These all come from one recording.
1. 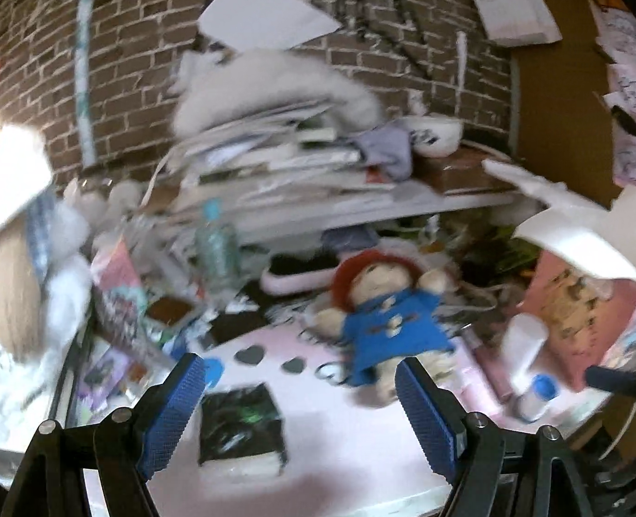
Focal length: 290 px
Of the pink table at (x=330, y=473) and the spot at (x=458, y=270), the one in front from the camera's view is the pink table at (x=330, y=473).
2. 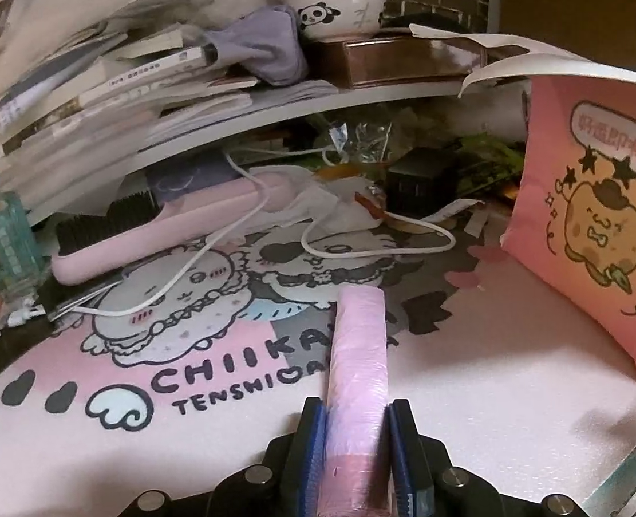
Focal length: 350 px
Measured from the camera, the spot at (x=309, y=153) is 351mm away.
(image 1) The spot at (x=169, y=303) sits 285mm from the camera.
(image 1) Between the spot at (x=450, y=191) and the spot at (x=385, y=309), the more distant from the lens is the spot at (x=450, y=191).
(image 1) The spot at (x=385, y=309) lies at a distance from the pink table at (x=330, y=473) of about 135mm.
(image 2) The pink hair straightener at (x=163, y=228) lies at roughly 228mm from the camera.
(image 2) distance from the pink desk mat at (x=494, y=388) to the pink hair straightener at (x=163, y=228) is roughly 222mm
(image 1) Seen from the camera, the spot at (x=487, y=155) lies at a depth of 416mm.
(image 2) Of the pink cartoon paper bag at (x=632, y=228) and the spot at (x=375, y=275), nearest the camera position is the pink cartoon paper bag at (x=632, y=228).
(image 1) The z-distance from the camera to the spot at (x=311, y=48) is 534mm.
